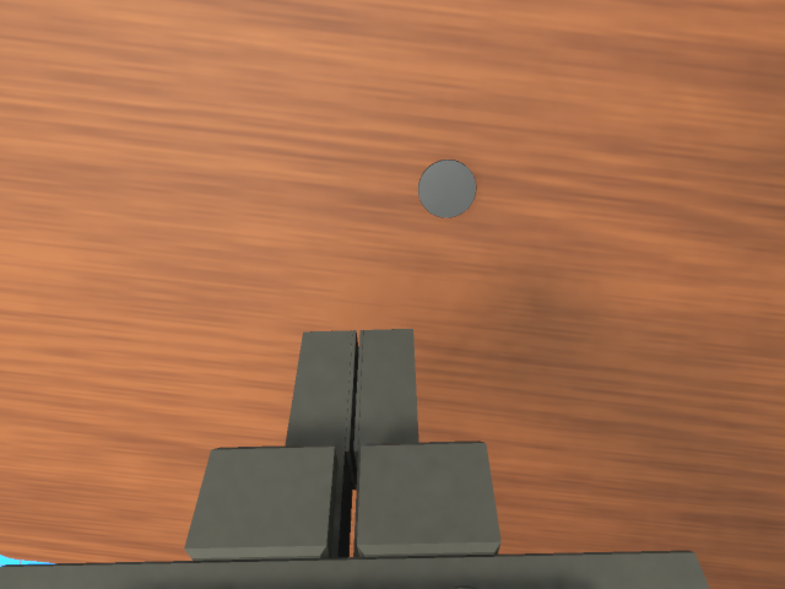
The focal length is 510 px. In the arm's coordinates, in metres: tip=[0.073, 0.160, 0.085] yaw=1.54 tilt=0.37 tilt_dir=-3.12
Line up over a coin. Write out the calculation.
Coin: at (447, 188)
Going straight down, the gripper lands at: (381, 227)
Gap right in the picture ≈ 0.028 m
Gap up in the picture ≈ 0.016 m
Picture right, in the arm's axes = (cos(yaw), sin(yaw)) = (cos(1.54), sin(1.54)) = (0.031, 1.000)
Picture up, in the arm's axes = (-sin(yaw), cos(yaw)) = (-1.000, 0.031)
Move = gap right × picture right + gap up × picture up = 0.028 × (0.031, 1.000) + 0.016 × (-1.000, 0.031) = (-0.015, 0.028) m
Goal = tip + move = (0.073, 0.160) + (-0.015, 0.028) = (0.058, 0.188) m
Length of the move = √((-0.015)² + 0.028²) = 0.032 m
Already lined up (within 0.02 m)? 0.032 ≥ 0.02, so no
